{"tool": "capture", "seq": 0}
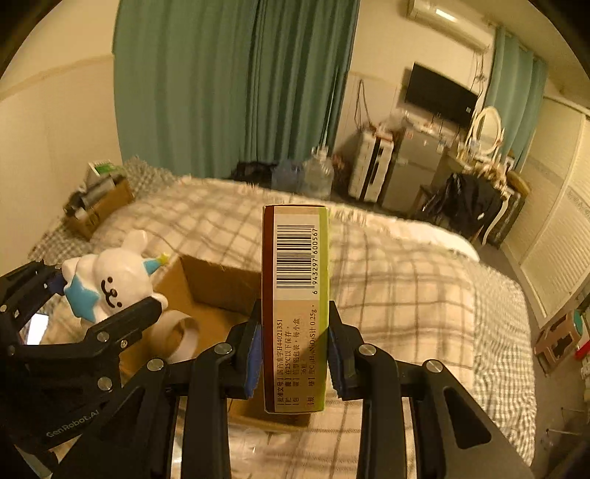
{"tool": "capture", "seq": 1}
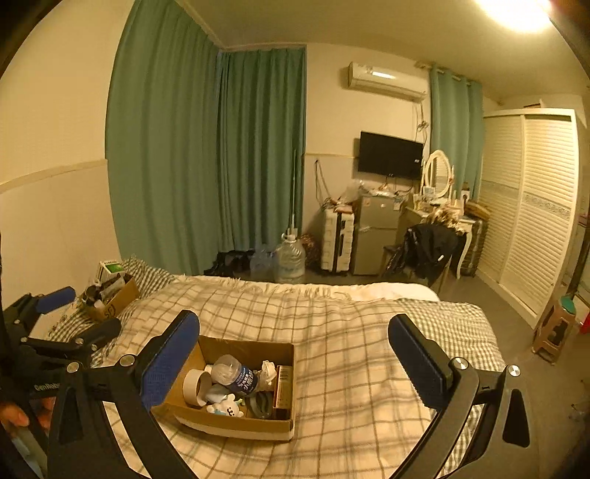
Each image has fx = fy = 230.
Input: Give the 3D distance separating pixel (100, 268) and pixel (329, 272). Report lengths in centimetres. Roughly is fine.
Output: 196
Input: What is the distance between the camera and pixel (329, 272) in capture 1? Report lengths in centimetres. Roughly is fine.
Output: 223
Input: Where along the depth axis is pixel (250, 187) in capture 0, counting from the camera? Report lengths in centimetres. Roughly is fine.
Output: 73
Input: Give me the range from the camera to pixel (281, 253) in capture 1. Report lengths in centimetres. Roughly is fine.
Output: 190
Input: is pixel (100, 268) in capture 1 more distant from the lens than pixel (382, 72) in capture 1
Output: No
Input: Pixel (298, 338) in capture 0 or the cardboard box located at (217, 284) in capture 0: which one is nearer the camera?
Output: pixel (298, 338) in capture 0
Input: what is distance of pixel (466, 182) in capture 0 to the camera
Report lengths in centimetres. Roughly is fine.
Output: 101
